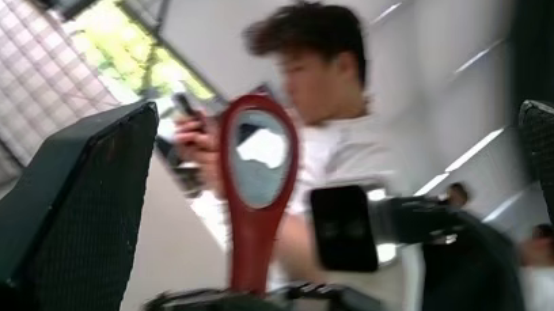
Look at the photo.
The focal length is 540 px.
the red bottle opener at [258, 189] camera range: 8.1in
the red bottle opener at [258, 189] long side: 3.0in
